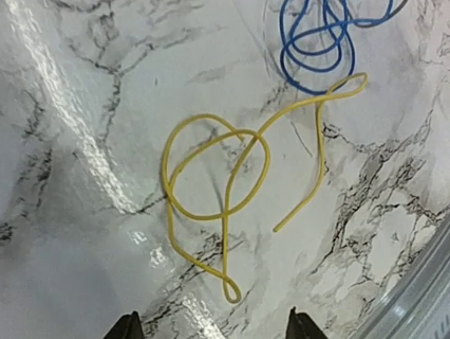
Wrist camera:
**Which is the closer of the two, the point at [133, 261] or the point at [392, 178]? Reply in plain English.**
Closer: the point at [133, 261]

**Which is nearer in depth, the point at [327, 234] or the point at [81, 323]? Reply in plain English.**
The point at [81, 323] sits closer.

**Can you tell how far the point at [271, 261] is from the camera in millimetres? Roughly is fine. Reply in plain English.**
Close to 181 mm.

